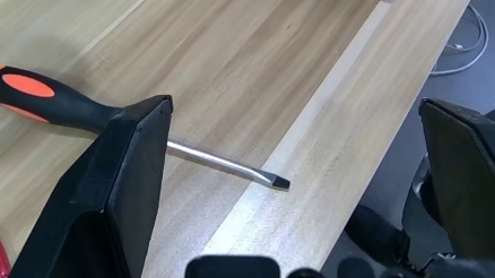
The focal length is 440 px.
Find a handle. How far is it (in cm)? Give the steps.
Location: (32, 94)
Opposite edges: (41, 119), (56, 82)
Size in the image = √((56 - 41)² + (119 - 82)²) = 40 px
Physical size ≈ 2.2 cm
Depth = focal length × physical size / size in the image = 440 × 2.2 / 40 = 24.2 cm
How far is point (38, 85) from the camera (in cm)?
24.2
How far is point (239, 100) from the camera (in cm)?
26.4
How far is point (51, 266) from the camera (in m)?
0.069
